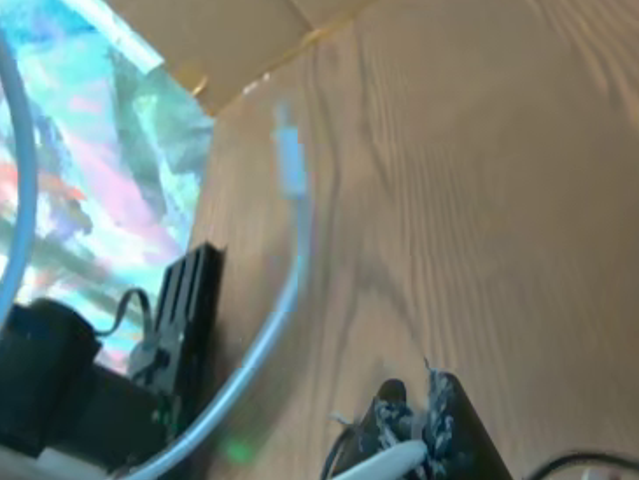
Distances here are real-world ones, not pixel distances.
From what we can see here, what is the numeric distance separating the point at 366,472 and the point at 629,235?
28.6 cm

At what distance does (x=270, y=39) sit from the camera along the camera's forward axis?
2.710ft

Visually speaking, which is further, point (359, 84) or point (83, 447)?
point (359, 84)

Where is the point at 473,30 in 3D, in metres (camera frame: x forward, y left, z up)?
(0.539, -0.151, 0.206)

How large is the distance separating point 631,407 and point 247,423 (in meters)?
0.264

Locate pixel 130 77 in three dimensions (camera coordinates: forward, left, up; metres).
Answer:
(0.879, 0.273, 0.238)

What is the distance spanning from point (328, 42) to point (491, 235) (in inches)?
19.31

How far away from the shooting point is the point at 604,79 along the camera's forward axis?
0.381 m

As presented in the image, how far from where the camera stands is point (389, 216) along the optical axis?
0.450m

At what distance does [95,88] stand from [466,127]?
63.5 centimetres

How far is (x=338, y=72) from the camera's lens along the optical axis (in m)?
0.685

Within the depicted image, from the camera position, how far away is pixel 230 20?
0.812 meters

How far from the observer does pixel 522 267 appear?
1.092 feet

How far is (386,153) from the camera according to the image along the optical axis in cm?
50.7

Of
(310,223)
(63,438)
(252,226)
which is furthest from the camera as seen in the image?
(252,226)

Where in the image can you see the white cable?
[277, 319]

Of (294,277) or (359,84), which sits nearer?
(294,277)

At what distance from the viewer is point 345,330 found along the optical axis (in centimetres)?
40.5
